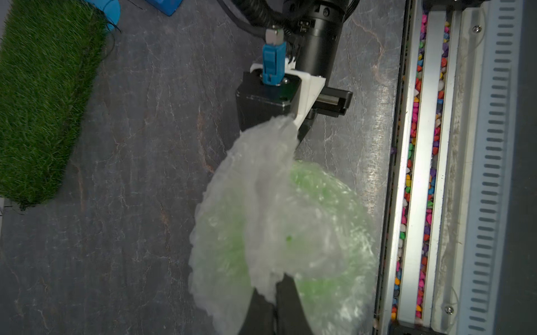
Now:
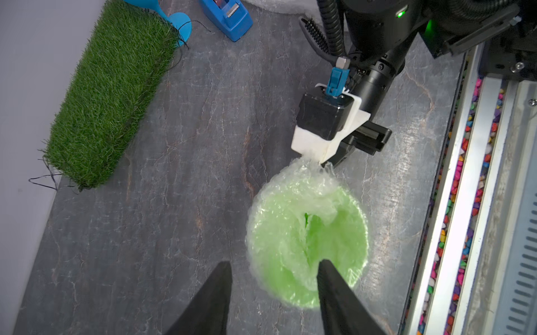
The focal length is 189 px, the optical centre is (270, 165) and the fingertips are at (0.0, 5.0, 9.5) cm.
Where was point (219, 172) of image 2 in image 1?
[176, 161]
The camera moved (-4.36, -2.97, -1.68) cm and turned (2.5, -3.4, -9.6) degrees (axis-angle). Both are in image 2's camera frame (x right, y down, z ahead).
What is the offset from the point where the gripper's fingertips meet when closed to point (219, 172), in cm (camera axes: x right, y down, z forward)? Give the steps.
Same point in image 1: (176, 161)
Lens distortion: small
With the camera's turn undone = (176, 161) rotated by (-2.5, 3.4, 9.6) degrees = (191, 155)
Disparity in x = 191 - 219 = -28 px
Pixels from centre = 191 - 270 = -79 px
Depth = (focal length * move right - pixels from centre * move ahead) / disparity = (189 * (-4.36) - (-79) * (-1.68)) / (-28) = (-824.04 - 132.72) / (-28) = -956.76 / (-28) = 34.2 cm
Right of the camera: about -9.4 cm
Down from the camera: about 1.3 cm
Offset = (right, down, depth) - fingertips = (-9.4, 1.3, 34.2) - (0.0, 5.0, 9.5) = (-9.4, -3.7, 24.7) cm
If I closed now, would that point be between the fingertips? no
